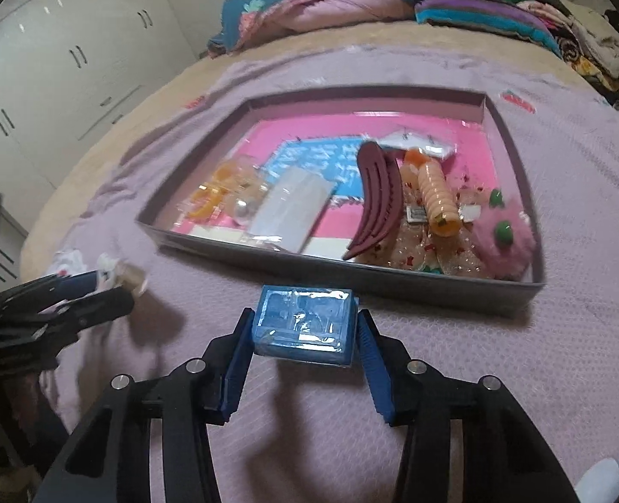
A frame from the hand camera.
<question>How far is pixel (x=397, y=247) from where the picture was taken? Tell me briefly.</question>
<answer>About 143 mm from the camera.</answer>
<question>From the camera, how far is the blue box near (x=303, y=325)? Tell me briefly.</question>
<answer>103 mm from the camera.</answer>
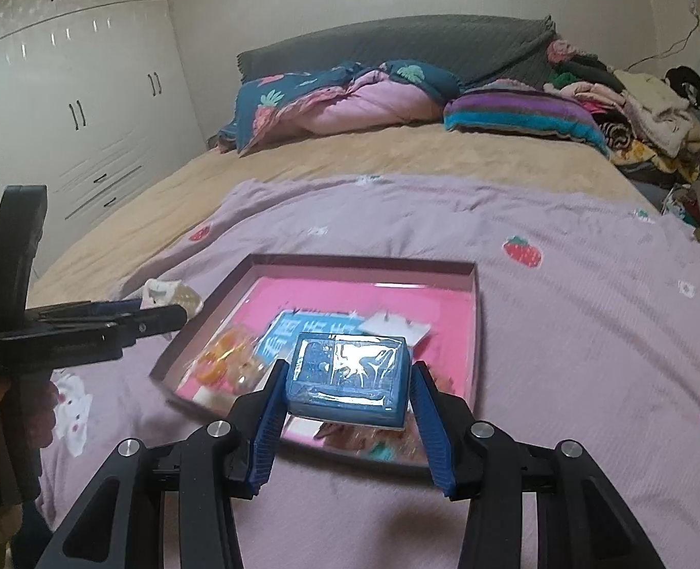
<question>How far is pixel (x=422, y=460) from where the picture was taken? Tell me briefly.</question>
<answer>About 193 mm from the camera.</answer>
<question>From the camera, how far is the bed near (x=353, y=160)? Tell me briefly.</question>
<answer>846 mm from the camera.</answer>
